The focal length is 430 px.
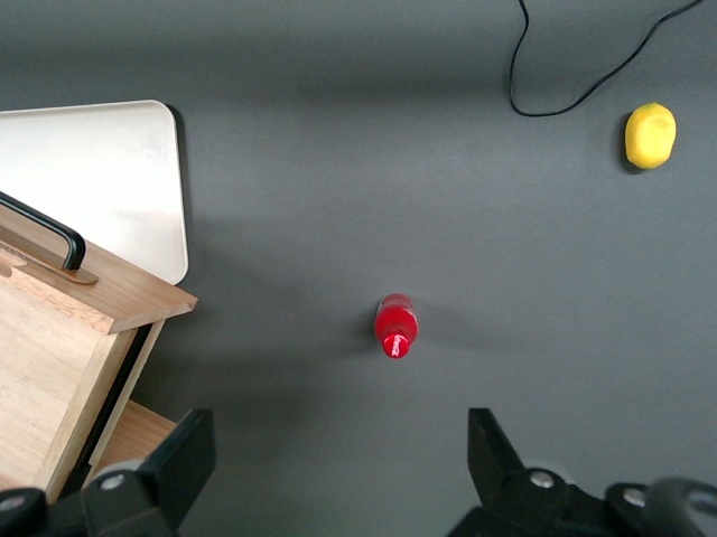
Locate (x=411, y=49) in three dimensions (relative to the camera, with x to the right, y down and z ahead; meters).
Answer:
(0.065, -0.302, 0.590)

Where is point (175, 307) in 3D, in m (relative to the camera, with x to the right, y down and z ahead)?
(-0.188, 0.038, 0.429)

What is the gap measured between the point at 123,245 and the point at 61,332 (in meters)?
0.229

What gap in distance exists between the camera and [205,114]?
2.014 ft

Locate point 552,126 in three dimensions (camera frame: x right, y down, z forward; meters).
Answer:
(0.260, -0.196, 0.591)

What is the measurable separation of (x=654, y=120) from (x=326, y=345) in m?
0.530

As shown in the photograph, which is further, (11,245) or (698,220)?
(698,220)

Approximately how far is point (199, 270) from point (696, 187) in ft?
2.334

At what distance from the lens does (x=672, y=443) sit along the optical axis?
627 millimetres

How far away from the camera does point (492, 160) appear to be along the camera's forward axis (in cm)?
59.9

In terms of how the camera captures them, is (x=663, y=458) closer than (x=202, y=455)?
No

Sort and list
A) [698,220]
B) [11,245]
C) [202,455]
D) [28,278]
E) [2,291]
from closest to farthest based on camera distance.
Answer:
1. [202,455]
2. [28,278]
3. [11,245]
4. [2,291]
5. [698,220]

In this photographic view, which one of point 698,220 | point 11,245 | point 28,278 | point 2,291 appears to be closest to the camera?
point 28,278

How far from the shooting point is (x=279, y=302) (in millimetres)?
637

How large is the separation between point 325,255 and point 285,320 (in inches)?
4.50

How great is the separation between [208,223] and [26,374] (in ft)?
0.933

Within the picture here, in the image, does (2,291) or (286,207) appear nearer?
(2,291)

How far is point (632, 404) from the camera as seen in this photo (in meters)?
0.624

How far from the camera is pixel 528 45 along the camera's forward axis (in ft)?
1.909

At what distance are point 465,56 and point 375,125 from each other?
0.503 ft

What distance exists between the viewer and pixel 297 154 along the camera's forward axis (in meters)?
0.613

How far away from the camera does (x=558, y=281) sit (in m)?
0.611

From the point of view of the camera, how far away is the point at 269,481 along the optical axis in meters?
0.667
